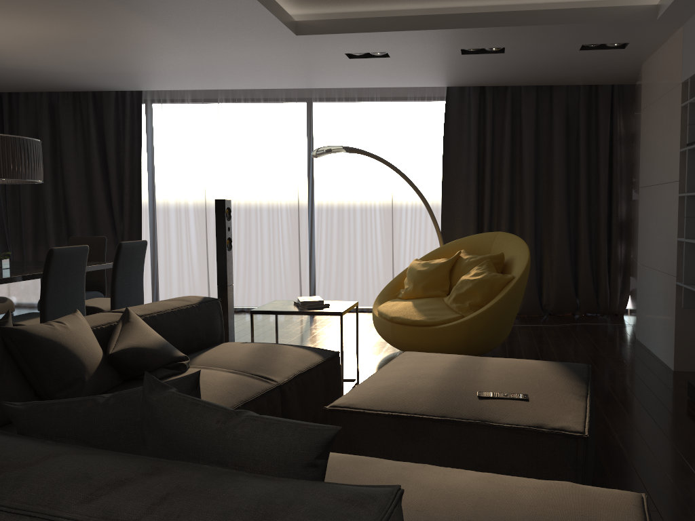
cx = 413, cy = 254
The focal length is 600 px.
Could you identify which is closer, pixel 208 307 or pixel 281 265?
pixel 208 307

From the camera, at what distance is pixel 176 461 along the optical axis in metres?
1.26

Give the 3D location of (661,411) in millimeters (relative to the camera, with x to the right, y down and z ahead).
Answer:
(1468, 929, 3532)

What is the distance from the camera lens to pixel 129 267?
456cm

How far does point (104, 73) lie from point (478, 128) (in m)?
3.77

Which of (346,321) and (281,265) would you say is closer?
(346,321)

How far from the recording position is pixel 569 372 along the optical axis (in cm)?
289

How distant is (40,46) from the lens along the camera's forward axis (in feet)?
15.6

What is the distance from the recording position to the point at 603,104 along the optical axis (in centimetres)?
633

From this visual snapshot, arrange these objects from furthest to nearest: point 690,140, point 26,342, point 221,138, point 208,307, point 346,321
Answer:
point 221,138 > point 346,321 > point 690,140 > point 208,307 > point 26,342

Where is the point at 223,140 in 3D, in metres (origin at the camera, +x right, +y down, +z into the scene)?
(-2.20, -1.33, 6.93)

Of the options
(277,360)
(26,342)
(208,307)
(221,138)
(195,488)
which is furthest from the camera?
(221,138)

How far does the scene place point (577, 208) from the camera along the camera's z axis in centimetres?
658

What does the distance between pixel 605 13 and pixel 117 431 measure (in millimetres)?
4034

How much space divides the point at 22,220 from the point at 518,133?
18.7 ft

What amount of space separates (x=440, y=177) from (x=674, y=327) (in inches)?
130

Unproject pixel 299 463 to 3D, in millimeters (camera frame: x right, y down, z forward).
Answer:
(-239, 439, 1254)

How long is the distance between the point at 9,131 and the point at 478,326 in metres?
5.99

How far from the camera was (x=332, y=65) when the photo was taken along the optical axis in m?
5.39

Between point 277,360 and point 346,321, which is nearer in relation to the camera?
point 277,360

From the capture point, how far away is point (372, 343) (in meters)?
5.37

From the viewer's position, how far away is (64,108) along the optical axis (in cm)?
676

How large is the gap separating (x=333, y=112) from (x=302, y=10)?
2.38 metres
